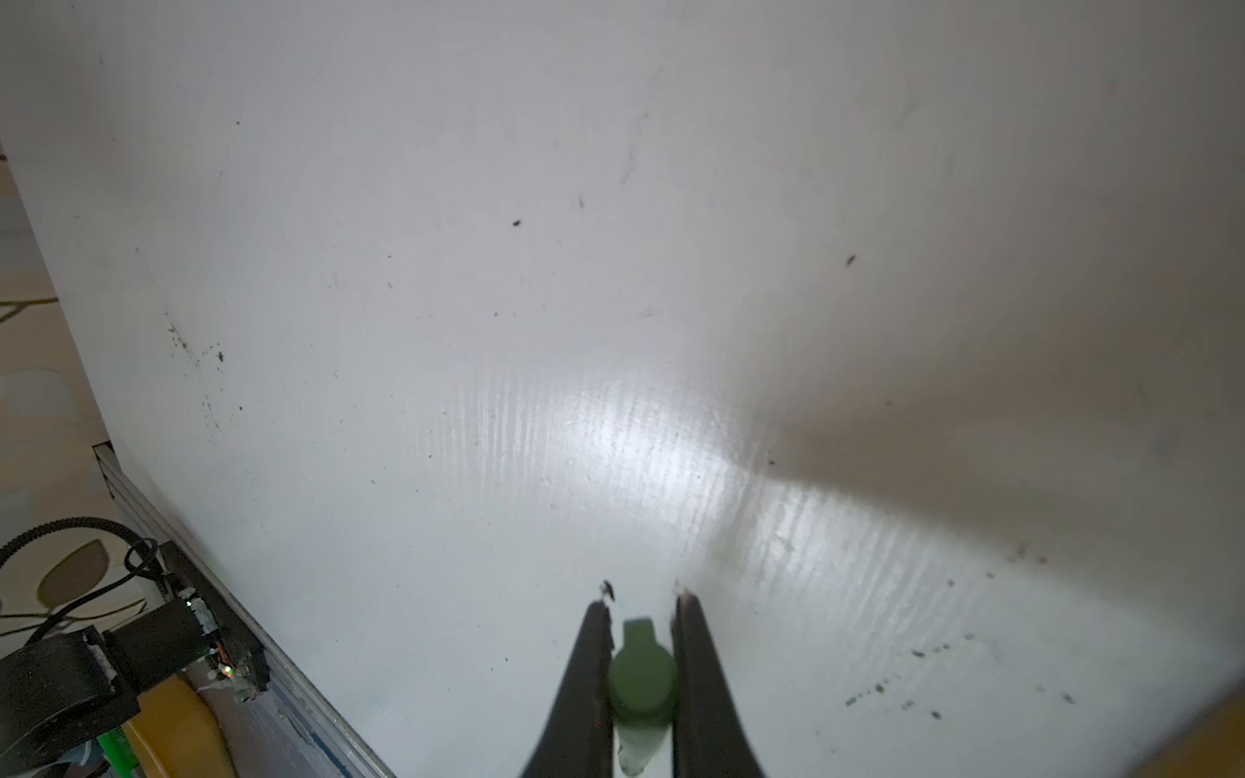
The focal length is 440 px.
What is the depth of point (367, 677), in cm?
30.8
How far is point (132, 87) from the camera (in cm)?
23.2
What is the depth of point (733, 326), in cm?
10.7
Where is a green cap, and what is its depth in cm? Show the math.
Location: (642, 668)
Endpoints: (642, 618), (642, 723)
Apparent size = 723 − 618 = 105 px
Real size ≈ 1.9 cm
Depth = focal length × real size / apparent size = 440 × 1.9 / 105 = 8.0 cm
